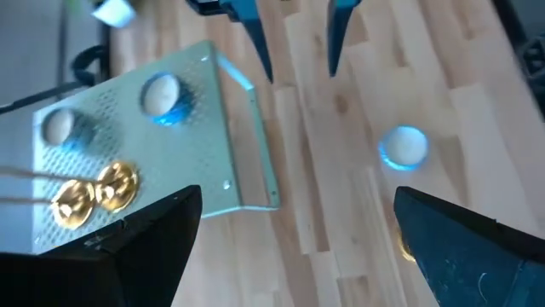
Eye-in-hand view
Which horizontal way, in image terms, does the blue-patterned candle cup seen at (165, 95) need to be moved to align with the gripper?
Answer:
Right.
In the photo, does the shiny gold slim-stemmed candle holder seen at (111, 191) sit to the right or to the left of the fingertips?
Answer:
Left.
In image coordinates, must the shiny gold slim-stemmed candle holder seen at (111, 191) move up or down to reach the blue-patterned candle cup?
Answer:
Up.
